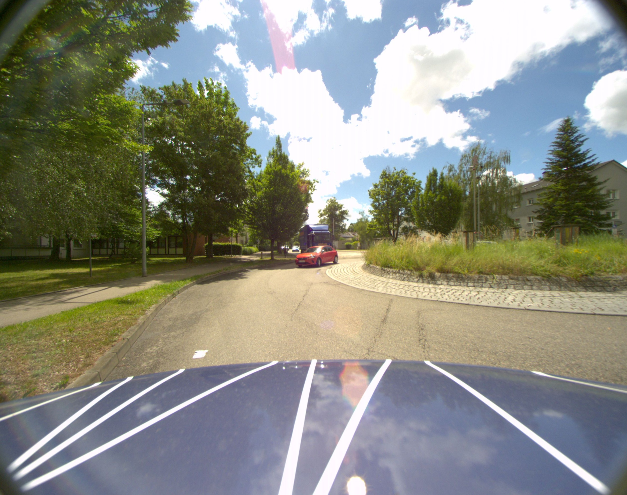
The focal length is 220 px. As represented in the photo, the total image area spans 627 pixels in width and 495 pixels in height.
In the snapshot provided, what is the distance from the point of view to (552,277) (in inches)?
250

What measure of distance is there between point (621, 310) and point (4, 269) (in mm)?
29032

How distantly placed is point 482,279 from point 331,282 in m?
5.64

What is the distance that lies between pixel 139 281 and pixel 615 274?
56.5ft

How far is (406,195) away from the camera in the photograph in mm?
40766

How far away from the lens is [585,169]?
25459 millimetres

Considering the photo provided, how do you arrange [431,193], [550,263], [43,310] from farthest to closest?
[431,193] > [550,263] > [43,310]

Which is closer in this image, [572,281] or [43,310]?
[43,310]

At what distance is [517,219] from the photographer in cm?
3641

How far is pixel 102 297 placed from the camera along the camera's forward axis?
7.12m

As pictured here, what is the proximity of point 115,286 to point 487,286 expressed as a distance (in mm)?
13550

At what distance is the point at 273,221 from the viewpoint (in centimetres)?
1910

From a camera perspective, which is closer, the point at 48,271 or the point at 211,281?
the point at 211,281

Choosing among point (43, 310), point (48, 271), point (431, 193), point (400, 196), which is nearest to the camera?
point (43, 310)

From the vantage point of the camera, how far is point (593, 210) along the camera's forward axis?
2458 cm

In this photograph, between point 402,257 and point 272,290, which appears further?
point 402,257

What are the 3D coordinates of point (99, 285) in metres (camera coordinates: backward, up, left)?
(-9.07, -1.44, 8.87)

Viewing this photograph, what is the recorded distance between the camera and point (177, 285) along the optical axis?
8.91m

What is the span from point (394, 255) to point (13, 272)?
71.8 ft

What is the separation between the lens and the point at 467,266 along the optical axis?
7.75m

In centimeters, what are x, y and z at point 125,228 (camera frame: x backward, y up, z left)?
(-2283, 223, 1957)

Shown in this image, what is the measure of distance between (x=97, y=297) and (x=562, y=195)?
1730 inches

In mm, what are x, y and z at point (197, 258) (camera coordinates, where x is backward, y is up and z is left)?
(-24911, -997, 13229)
